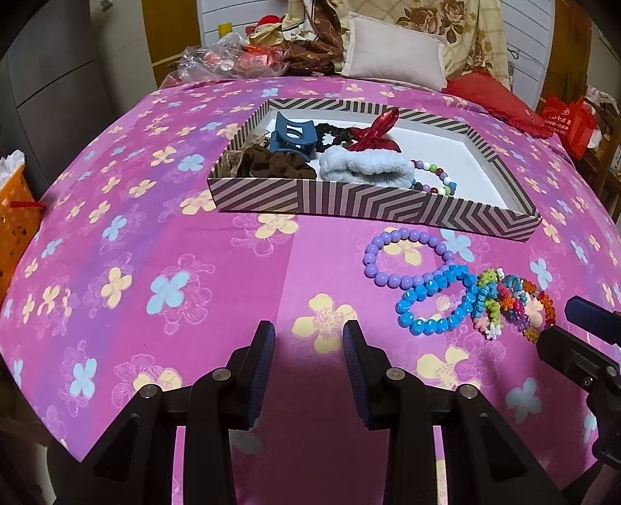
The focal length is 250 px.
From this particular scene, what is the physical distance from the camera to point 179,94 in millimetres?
553

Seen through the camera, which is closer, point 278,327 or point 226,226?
point 278,327

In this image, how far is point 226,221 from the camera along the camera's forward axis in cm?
21.3

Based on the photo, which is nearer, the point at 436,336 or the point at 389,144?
the point at 436,336

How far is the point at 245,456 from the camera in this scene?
100mm

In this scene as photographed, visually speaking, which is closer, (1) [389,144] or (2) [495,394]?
(2) [495,394]

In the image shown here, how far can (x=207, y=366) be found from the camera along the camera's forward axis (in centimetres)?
13.4

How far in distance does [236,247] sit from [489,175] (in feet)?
1.093

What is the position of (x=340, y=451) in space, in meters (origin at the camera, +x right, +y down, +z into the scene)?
(0.017, 0.109, 0.103)

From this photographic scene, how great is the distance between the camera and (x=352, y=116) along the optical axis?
338mm

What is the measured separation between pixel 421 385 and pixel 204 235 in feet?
0.643

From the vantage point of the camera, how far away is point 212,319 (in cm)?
15.5

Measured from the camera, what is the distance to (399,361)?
0.136 metres

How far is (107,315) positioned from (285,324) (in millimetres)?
155

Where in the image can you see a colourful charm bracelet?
[499,300]

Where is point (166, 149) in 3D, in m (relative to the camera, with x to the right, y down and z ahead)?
(-0.228, -0.167, 0.321)

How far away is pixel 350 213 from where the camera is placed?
20.6cm

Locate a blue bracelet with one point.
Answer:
(435, 300)

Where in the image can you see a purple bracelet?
[406,257]

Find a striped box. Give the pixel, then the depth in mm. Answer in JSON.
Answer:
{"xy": [350, 203], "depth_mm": 196}

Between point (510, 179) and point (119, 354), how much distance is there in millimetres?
433
